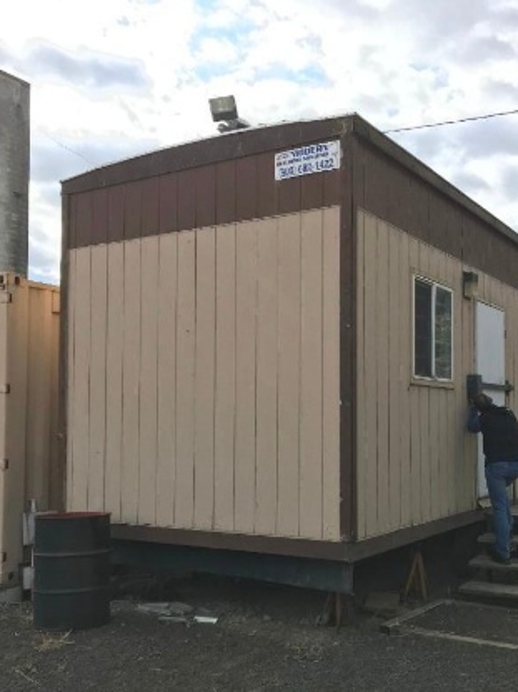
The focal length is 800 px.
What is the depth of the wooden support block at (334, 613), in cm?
626.6
